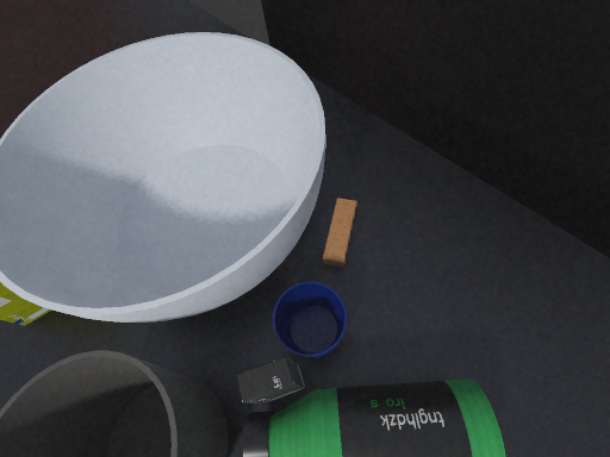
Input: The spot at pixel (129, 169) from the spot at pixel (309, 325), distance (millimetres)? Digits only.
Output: 216
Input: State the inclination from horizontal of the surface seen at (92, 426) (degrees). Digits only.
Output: 86
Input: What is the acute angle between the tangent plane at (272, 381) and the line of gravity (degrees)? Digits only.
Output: 89
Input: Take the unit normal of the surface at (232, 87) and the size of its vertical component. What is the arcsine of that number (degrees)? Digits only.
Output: 17
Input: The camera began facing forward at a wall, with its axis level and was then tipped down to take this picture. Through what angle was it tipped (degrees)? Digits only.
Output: 62
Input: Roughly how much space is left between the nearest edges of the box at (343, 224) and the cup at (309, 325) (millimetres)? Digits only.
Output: 29
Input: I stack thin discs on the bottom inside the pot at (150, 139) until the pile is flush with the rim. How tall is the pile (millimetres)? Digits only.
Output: 91
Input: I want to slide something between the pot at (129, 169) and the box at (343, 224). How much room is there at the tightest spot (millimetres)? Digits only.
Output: 22
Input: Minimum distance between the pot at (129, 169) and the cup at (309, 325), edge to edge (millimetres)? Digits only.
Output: 15
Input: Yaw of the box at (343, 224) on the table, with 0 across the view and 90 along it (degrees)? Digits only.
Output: 76
